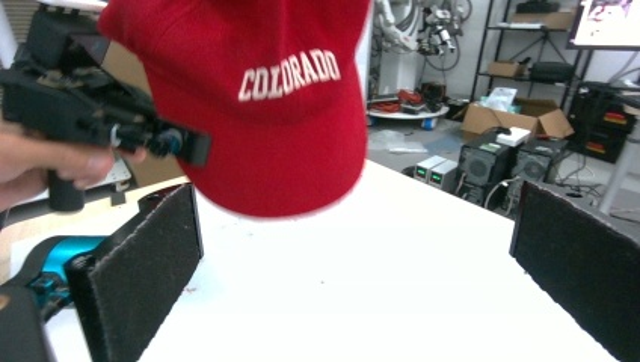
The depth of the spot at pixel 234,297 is 13.1in.
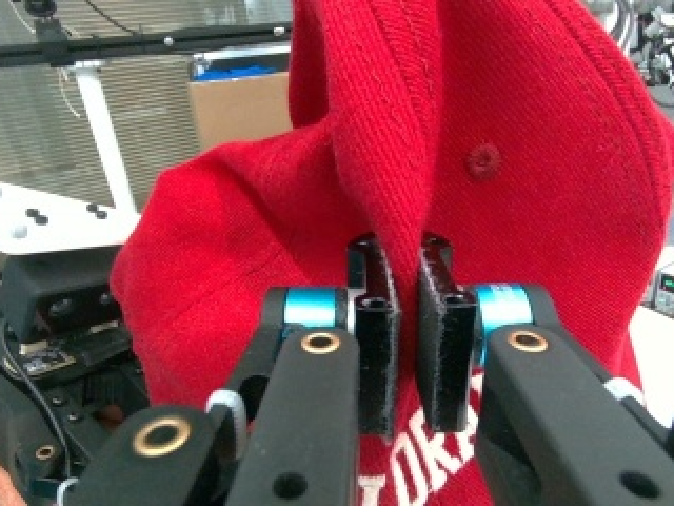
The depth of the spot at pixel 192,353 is 5.2in.
